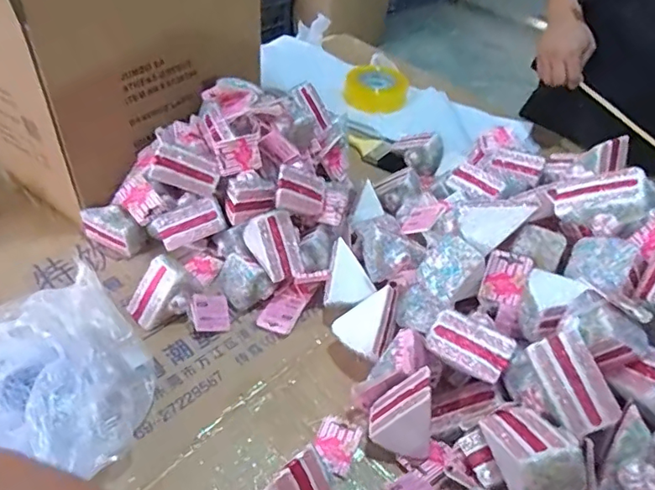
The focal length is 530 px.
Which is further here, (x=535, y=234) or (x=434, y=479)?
(x=535, y=234)

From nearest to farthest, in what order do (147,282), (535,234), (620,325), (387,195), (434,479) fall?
(620,325) < (434,479) < (535,234) < (147,282) < (387,195)

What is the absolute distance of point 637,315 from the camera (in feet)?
1.696

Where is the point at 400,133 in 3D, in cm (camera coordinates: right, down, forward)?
(14.8, -22.4, 107.5)

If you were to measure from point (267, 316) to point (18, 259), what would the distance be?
15.24 inches

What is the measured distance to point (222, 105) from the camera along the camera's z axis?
29.24 inches

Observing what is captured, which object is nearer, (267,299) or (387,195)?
(267,299)

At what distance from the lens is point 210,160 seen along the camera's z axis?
714mm

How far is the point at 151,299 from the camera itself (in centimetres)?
66.4

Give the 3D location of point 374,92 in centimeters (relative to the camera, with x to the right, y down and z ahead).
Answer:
(9.6, -31.5, 110.3)

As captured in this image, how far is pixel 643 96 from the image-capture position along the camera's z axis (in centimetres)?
96.0

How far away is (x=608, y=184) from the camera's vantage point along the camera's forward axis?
1.879ft

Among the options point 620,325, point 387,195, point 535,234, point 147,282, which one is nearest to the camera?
point 620,325

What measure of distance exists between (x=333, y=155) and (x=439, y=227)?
227 mm

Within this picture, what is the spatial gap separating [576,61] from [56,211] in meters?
0.895

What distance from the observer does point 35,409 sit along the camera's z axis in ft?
1.689

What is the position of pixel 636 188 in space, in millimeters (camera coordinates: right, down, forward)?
(319, -58, 550)

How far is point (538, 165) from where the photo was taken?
86.7cm

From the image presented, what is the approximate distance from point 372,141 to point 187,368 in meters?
0.595

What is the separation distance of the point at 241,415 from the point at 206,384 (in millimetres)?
59

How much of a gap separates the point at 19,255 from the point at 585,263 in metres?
0.754

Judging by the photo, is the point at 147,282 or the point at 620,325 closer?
the point at 620,325

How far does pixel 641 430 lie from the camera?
436 mm
